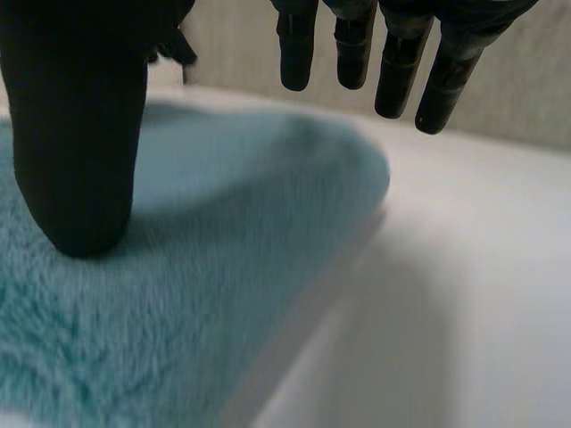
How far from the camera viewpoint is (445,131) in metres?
0.557

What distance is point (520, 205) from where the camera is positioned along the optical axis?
14.86 inches

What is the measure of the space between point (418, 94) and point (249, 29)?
36.6 cm

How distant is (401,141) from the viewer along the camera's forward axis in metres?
0.519

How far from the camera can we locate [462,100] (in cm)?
53.1

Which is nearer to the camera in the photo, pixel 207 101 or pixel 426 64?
pixel 426 64

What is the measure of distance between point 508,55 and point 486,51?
0.029 meters

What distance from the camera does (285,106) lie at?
689mm

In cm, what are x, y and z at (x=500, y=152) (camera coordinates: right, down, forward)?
(30.6, -8.1, 48.8)

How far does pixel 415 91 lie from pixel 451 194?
0.248 m

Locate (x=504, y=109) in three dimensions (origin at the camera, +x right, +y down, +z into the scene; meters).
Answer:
(0.322, -0.148, 0.504)

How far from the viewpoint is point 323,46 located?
0.629m

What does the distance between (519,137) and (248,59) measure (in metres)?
0.518

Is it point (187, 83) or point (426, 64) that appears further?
point (187, 83)

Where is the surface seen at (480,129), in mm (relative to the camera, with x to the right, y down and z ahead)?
(301, -124, 531)

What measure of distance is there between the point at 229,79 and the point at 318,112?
0.238 metres

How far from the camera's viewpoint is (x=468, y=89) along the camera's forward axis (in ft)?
1.711

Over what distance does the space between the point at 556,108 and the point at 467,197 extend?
0.720 ft

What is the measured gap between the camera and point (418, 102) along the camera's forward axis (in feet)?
1.866

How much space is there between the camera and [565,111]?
0.466m
